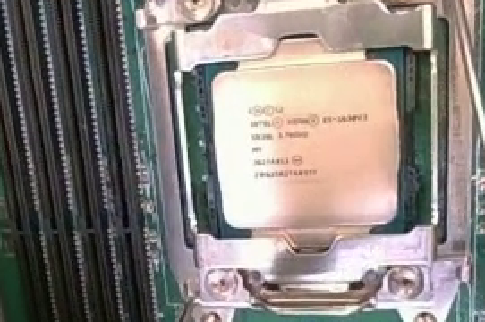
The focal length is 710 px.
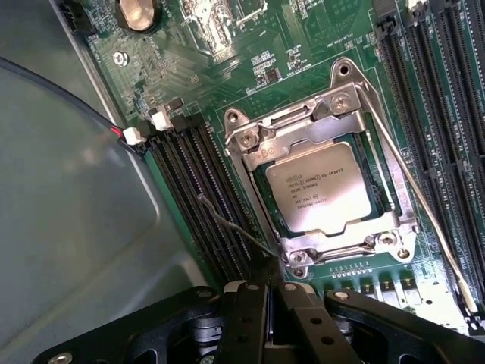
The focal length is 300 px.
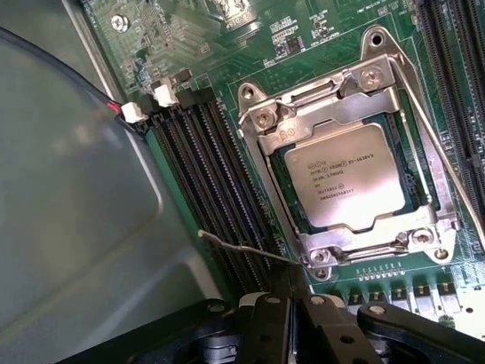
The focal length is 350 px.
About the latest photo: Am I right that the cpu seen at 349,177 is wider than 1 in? Yes.
